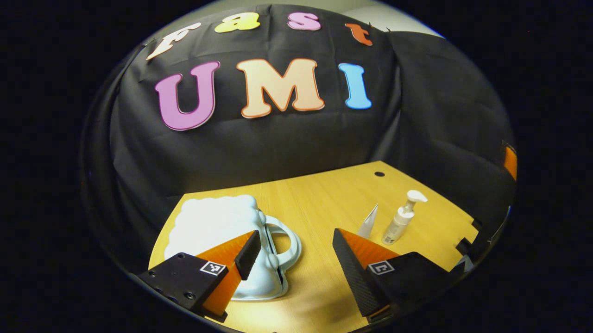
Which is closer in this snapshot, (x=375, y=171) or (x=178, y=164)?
(x=178, y=164)

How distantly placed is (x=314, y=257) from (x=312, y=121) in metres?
0.547

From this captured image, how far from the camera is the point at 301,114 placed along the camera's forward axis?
21.95 inches

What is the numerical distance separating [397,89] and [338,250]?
1045 mm

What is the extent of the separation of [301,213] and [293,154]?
0.295m

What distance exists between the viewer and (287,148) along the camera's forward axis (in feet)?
2.009

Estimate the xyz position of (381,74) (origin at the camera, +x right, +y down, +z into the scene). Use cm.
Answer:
(46.7, -58.6, 54.8)

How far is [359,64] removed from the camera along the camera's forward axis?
0.512m

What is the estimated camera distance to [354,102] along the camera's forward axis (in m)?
0.590

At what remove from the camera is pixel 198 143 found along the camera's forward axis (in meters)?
0.498

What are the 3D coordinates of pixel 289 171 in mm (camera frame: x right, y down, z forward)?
(-30, 12, 669)

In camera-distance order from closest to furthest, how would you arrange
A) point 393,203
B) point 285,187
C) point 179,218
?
point 179,218, point 393,203, point 285,187

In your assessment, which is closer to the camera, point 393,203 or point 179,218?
point 179,218

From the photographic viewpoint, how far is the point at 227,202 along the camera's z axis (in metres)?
0.306

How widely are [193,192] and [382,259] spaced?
0.765m

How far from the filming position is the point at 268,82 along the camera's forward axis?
451 mm

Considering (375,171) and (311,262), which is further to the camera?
(375,171)

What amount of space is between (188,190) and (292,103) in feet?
2.138

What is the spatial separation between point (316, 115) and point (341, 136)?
0.172 metres

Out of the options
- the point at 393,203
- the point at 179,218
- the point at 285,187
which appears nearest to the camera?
the point at 179,218

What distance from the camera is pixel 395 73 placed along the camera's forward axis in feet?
1.893

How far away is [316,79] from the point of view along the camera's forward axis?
0.505 meters

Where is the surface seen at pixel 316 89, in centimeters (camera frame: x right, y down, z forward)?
(8.2, -36.7, 51.8)
